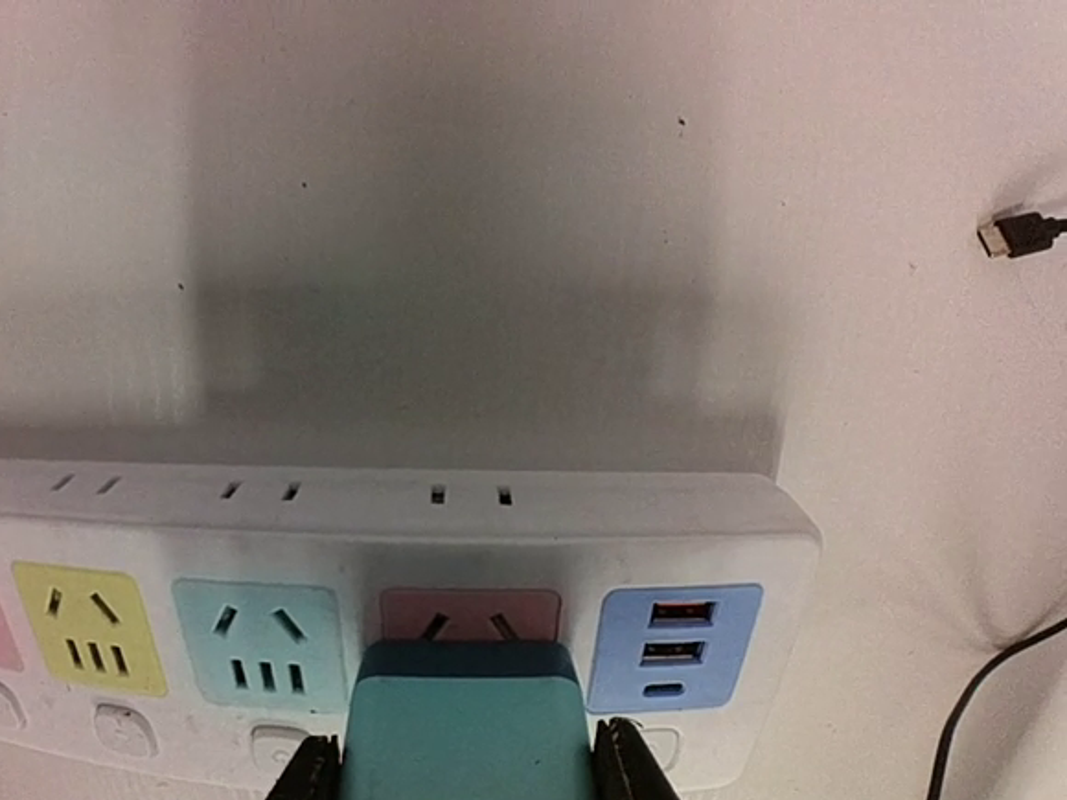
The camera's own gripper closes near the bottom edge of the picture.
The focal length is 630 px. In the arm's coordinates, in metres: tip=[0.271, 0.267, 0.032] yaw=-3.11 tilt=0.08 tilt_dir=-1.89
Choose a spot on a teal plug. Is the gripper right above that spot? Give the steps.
Teal plug: pixel (466, 734)
Going straight down, the gripper lands at: (461, 765)
Gap right in the picture ≈ 0.001 m
Gap up in the picture ≈ 0.010 m
Picture right, in the arm's axes = (cos(yaw), sin(yaw)) = (cos(-3.11), sin(-3.11)) = (-1.000, -0.032)
Picture up, in the arm's axes = (-sin(yaw), cos(yaw)) = (0.032, -1.000)
Move = gap right · picture right + gap up · picture up = 0.001 · (-1.000, -0.032) + 0.010 · (0.032, -1.000) = (-0.001, -0.010) m
Target = tip + move = (0.271, 0.267) + (-0.001, -0.010) = (0.270, 0.257) m
Length of the move = √((-0.001)² + (-0.010)²) = 0.010 m
Lined up (within 0.02 m)? 0.010 < 0.02, so yes
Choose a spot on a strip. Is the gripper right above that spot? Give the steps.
Strip: pixel (350, 525)
Going straight down, the gripper lands at: (461, 765)
Gap right in the picture ≈ -0.016 m
Gap up in the picture ≈ 0.034 m
Picture right, in the arm's axes = (cos(yaw), sin(yaw)) = (cos(-3.11), sin(-3.11)) = (-1.000, -0.032)
Picture up, in the arm's axes = (-sin(yaw), cos(yaw)) = (0.032, -1.000)
Move = gap right · picture right + gap up · picture up = -0.016 · (-1.000, -0.032) + 0.034 · (0.032, -1.000) = (0.017, -0.033) m
Target = tip + move = (0.271, 0.267) + (0.017, -0.033) = (0.288, 0.234) m
Length of the move = √(0.017² + (-0.033)²) = 0.037 m
Lined up (within 0.02 m)? 0.037 ≥ 0.02, so no
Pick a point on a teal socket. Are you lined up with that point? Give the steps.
Teal socket: pixel (258, 644)
Going straight down, the gripper lands at: (461, 765)
Gap right in the picture ≈ -0.035 m
Gap up in the picture ≈ 0.011 m
Picture right, in the arm's axes = (cos(yaw), sin(yaw)) = (cos(-3.11), sin(-3.11)) = (-1.000, -0.032)
Picture up, in the arm's axes = (-sin(yaw), cos(yaw)) = (0.032, -1.000)
Move = gap right · picture right + gap up · picture up = -0.035 · (-1.000, -0.032) + 0.011 · (0.032, -1.000) = (0.035, -0.010) m
Target = tip + move = (0.271, 0.267) + (0.035, -0.010) = (0.306, 0.257) m
Length of the move = √(0.035² + (-0.010)²) = 0.036 m
Lined up (within 0.02 m)? 0.036 ≥ 0.02, so no
